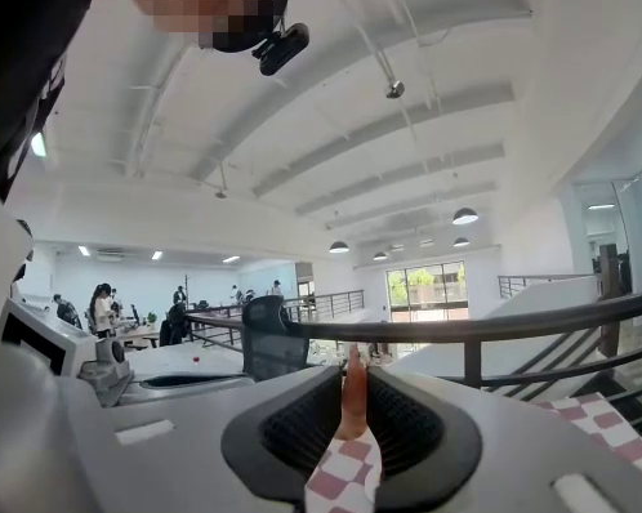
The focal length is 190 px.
**Question:** Which one is more distant from the lens: the small orange-pink shrimp at [352, 389] or the spot at pixel [422, 358]?
**Answer:** The spot at pixel [422, 358].

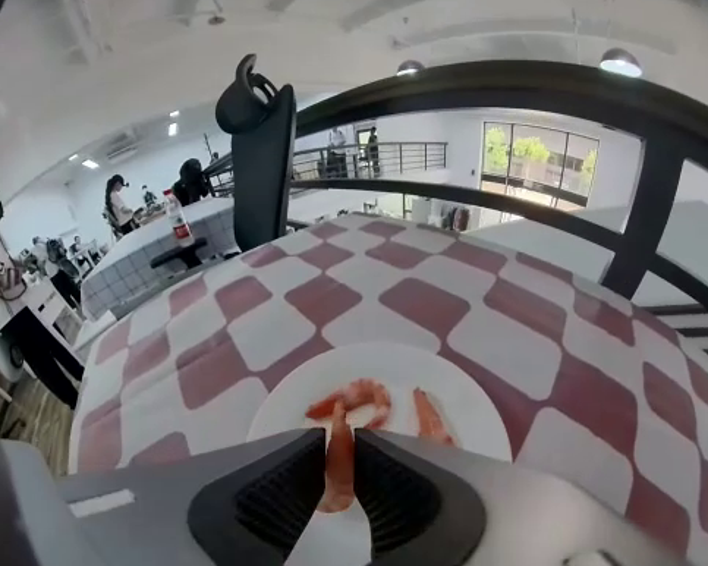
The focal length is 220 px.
**Question:** Which one is more distant from the lens: the spot at pixel [387, 296] or the plate at [463, 403]?
**Answer:** The spot at pixel [387, 296].

